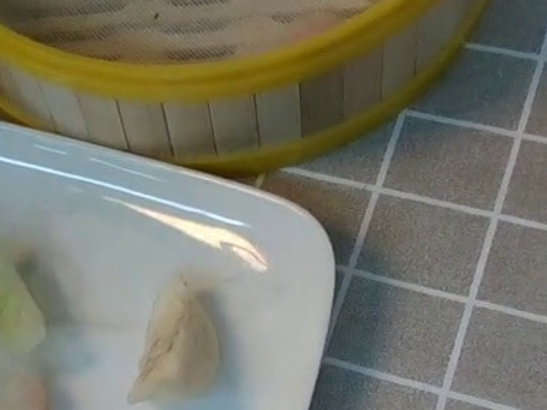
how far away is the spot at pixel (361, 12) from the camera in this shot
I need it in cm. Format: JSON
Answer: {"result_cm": 54.4}
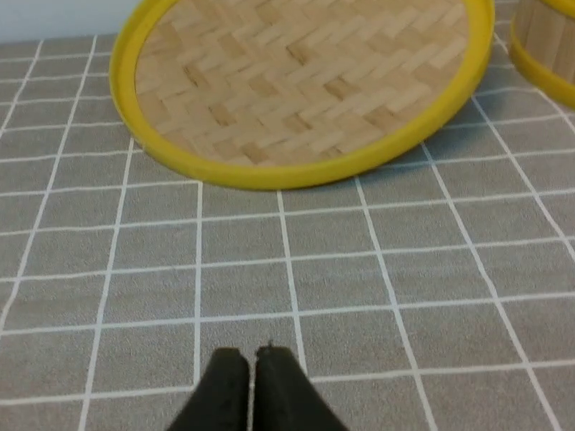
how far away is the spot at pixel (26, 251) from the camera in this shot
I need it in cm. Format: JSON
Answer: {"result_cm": 34.6}
